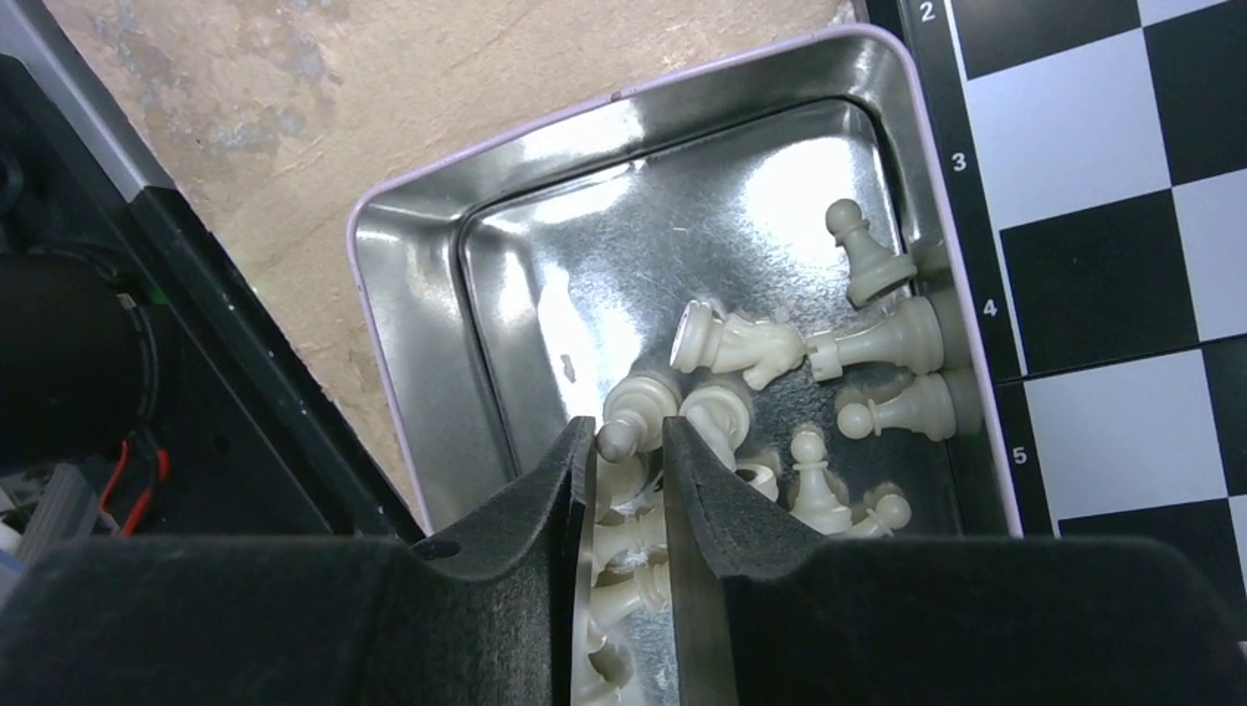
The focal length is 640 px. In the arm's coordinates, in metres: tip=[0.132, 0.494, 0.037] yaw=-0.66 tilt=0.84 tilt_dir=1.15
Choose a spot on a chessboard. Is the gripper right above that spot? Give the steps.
Chessboard: at (1088, 91)
Where the gripper would land: (631, 426)
Gap right in the image ≈ 0.094 m
Gap up in the image ≈ 0.071 m
Image right, in the arm's axes = (cos(yaw), sin(yaw)) = (cos(-0.66), sin(-0.66)) = (0.790, -0.613)
Image up, in the arm's axes = (-sin(yaw), cos(yaw)) = (0.613, 0.790)
Move = gap right · image right + gap up · image up = 0.094 · (0.790, -0.613) + 0.071 · (0.613, 0.790) = (0.118, -0.002) m
Target = tip + move = (0.132, 0.494) + (0.118, -0.002) = (0.250, 0.492) m
Length of the move = √(0.118² + (-0.002)²) = 0.118 m
Lined up (within 0.02 m)? 0.118 ≥ 0.02, so no
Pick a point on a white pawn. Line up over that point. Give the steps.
White pawn: at (881, 268)
Where the gripper would land: (631, 426)
Gap right in the image ≈ 0.056 m
Gap up in the image ≈ 0.036 m
Image right, in the arm's axes = (cos(yaw), sin(yaw)) = (cos(-0.66), sin(-0.66)) = (0.790, -0.613)
Image up, in the arm's axes = (-sin(yaw), cos(yaw)) = (0.613, 0.790)
Move = gap right · image right + gap up · image up = 0.056 · (0.790, -0.613) + 0.036 · (0.613, 0.790) = (0.066, -0.006) m
Target = tip + move = (0.132, 0.494) + (0.066, -0.006) = (0.198, 0.488) m
Length of the move = √(0.066² + (-0.006)²) = 0.066 m
Already lined up (within 0.02 m)? 0.066 ≥ 0.02, so no
